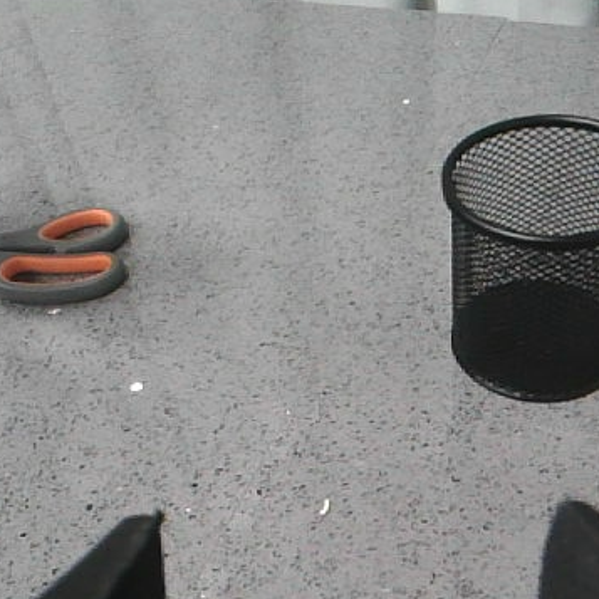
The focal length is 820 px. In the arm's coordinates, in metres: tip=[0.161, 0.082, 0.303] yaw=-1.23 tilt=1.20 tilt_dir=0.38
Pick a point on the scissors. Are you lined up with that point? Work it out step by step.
Scissors: pixel (34, 265)
Spot straight below the gripper: below the picture
Error right in the picture ≈ -0.192 m
Error up in the picture ≈ 0.306 m
Picture right, in the arm's axes = (cos(yaw), sin(yaw)) = (cos(-1.23), sin(-1.23)) = (0.334, -0.942)
Picture up, in the arm's axes = (-sin(yaw), cos(yaw)) = (0.942, 0.334)
Move = error right × picture right + error up × picture up = -0.192 × (0.334, -0.942) + 0.306 × (0.942, 0.334) = (0.224, 0.283) m
Target = tip + move = (0.161, 0.082) + (0.224, 0.283) = (0.385, 0.365) m
Distance to move = √(0.224² + 0.283²) = 0.361 m
Lined up (within 0.02 m)? 0.361 ≥ 0.02, so no
